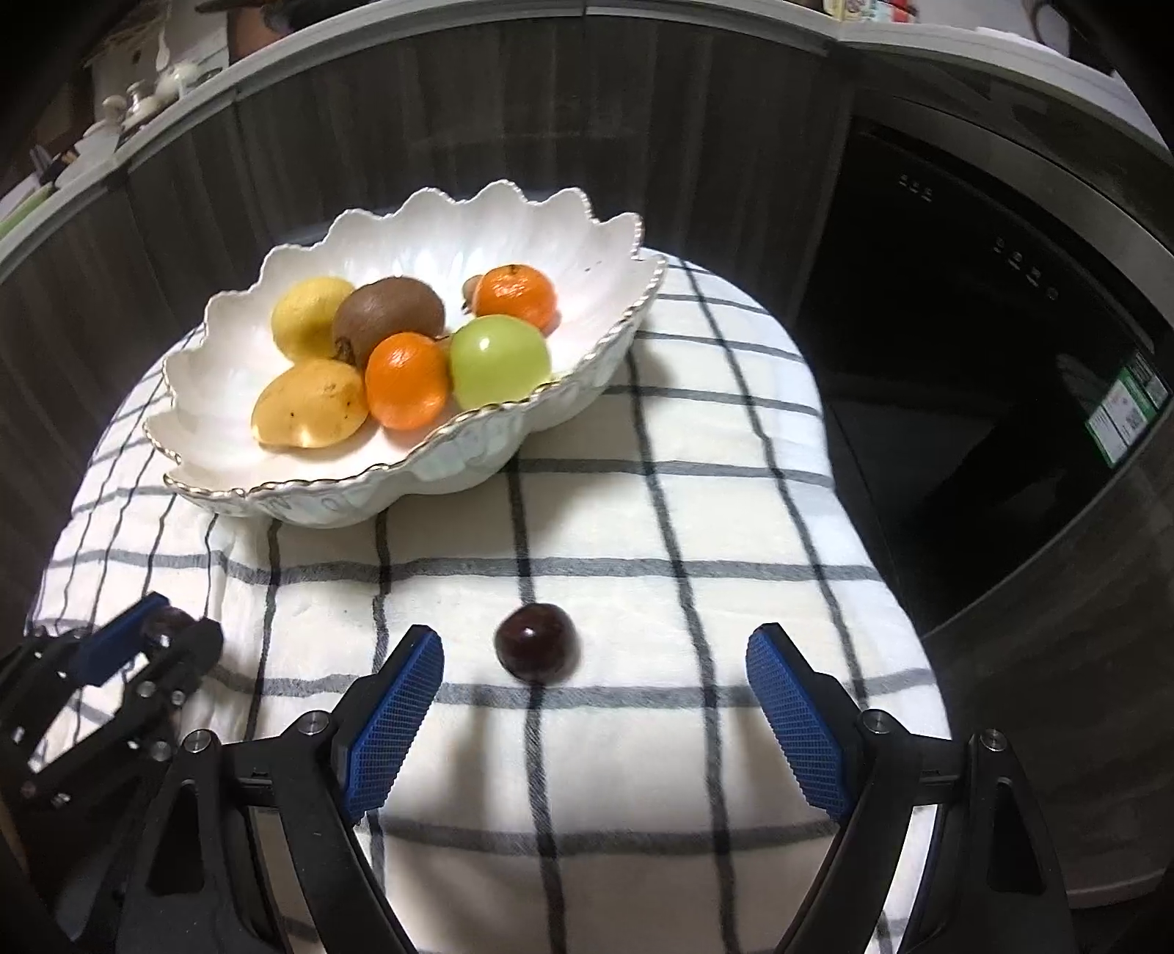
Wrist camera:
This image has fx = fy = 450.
[request] Facing the camera, which way do I nudge the dark cherry at pixel (536, 637) so it gets nearer the lemon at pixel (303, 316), my left or right?
[reply] right
[request] Tapping the lemon on its left edge sends it which way, toward the centre or away from the centre of the image?
[reply] toward the centre
[request] Which fits the blank to make this false, farther from or closer to: 'the dark cherry at pixel (536, 637) is ___ the camera than the lemon'?
[reply] farther from
[request] If this photo were rotated 180 degrees, which would then sit nearer the top edge, the dark cherry at pixel (536, 637) or the kiwi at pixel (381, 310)?
[reply] the dark cherry
[request] If this photo were flipped upside down, would the dark cherry at pixel (536, 637) appear above the lemon?
[reply] yes
